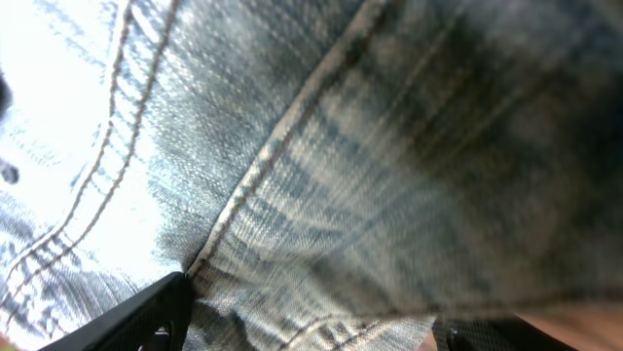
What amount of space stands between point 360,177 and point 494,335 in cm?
4.2

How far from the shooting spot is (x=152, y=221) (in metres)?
0.092

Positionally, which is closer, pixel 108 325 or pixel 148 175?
pixel 108 325

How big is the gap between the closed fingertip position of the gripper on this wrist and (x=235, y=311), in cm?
2.5

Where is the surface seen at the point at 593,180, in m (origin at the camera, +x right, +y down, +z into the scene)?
(0.062, 0.001, 0.068)

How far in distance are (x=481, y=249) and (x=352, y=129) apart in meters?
0.044

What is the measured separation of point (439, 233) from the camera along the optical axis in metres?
0.078

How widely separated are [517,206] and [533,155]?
12 millimetres

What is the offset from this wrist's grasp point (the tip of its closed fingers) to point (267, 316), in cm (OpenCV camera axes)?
(-1.3, 0.9, 0.3)

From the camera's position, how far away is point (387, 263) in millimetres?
84

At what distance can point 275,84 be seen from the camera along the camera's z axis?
70mm

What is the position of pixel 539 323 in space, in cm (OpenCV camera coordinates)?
(6.3, 4.1, 8.6)

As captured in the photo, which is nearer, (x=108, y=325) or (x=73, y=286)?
(x=108, y=325)

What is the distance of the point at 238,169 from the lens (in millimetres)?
79

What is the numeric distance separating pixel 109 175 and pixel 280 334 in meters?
0.070

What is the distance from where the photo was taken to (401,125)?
0.229ft

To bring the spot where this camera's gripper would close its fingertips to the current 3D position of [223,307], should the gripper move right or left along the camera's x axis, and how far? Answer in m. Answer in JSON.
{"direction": "left", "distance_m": 0.027}

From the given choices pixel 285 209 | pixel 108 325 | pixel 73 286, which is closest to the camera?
pixel 108 325

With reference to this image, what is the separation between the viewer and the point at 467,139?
0.070m

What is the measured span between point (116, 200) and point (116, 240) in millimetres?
15

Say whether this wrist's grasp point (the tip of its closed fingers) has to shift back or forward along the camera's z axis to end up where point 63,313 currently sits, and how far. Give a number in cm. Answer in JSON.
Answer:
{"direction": "forward", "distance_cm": 2.2}

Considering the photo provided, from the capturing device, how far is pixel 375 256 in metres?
0.084

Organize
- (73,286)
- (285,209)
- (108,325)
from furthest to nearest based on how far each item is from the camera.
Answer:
(73,286) → (285,209) → (108,325)

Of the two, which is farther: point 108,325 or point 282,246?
point 282,246

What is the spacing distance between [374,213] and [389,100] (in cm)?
2.8

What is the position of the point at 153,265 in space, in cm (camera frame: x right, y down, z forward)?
(-5.0, 2.9, 10.1)

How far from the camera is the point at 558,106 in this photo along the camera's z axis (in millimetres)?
63
